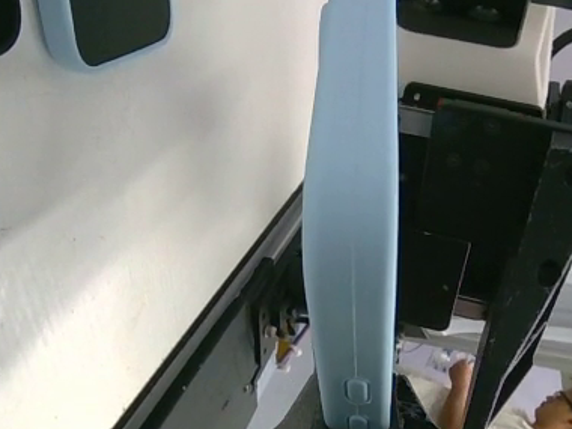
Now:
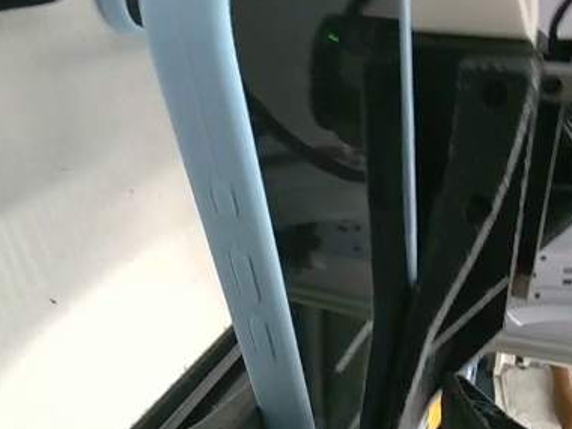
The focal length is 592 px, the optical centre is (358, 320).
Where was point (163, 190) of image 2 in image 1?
[103, 231]
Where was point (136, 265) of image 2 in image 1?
[76, 314]
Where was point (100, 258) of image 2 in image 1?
[40, 314]
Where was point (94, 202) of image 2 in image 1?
[35, 257]
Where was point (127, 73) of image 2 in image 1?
[72, 113]
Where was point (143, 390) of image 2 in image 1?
out of view
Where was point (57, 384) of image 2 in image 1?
out of view
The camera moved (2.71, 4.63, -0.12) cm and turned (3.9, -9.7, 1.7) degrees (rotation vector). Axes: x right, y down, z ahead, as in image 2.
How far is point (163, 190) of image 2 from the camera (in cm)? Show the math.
Match in image 1: (103, 231)
Lens distortion: small
Without the rotation = (103, 231) rotated by (-3.9, 9.7, -1.7) degrees = (214, 281)
Shift in y = 281 - 190 = 91 px
Pixels from centre = 281 - 320 = -39 px
Depth = (focal length * move down - pixels from centre * move ahead) / shift = (592 * 4.63 - (-39) * (-0.12)) / 91 = (2740.96 - 4.68) / 91 = 2736.28 / 91 = 30.1 cm
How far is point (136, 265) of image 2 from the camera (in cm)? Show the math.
Match in image 1: (76, 314)
Lens distortion: small
Without the rotation = (76, 314) rotated by (-3.9, 9.7, -1.7) degrees = (191, 360)
Shift in y = 360 - 265 = 95 px
Pixels from centre = 360 - 320 = 40 px
Depth = (focal length * move down - pixels from centre * move ahead) / shift = (592 * 4.63 - 40 * (-0.12)) / 95 = (2740.96 - (-4.8)) / 95 = 2745.76 / 95 = 28.9 cm
